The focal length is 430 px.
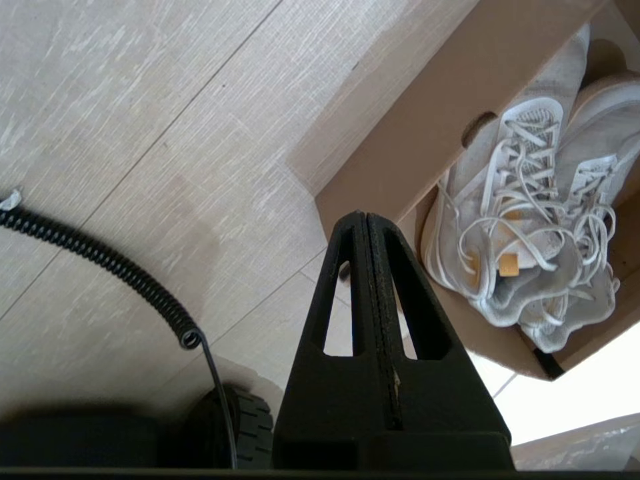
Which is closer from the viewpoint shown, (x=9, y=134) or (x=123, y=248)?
(x=9, y=134)

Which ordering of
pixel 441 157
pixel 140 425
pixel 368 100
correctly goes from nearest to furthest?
pixel 441 157, pixel 368 100, pixel 140 425

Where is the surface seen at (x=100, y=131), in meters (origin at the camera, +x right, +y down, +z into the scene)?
(-0.189, -0.094, 0.371)

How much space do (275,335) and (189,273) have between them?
0.457 ft

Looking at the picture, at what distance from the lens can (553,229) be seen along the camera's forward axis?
1.211 feet

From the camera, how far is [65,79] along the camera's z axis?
0.344 meters

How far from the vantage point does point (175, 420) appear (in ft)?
1.945

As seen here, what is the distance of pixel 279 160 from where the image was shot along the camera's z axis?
0.413m

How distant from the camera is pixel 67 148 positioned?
374 millimetres

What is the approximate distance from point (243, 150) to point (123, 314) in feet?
0.781

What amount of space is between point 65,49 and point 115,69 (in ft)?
0.118

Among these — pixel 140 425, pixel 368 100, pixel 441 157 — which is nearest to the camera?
pixel 441 157

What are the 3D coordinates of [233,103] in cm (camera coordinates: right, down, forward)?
(-7.6, -12.0, 37.6)

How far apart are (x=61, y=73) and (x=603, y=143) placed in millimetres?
447

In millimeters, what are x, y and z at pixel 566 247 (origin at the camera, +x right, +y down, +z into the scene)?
(218, 6, 377)

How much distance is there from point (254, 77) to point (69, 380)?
1.409 feet

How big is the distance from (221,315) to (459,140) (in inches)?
13.21

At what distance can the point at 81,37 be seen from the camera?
329 millimetres

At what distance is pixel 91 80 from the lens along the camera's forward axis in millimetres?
348

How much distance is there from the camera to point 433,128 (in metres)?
0.337

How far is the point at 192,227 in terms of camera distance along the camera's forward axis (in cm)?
43.8

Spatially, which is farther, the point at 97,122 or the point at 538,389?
the point at 538,389

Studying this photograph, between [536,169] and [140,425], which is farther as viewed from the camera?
[140,425]
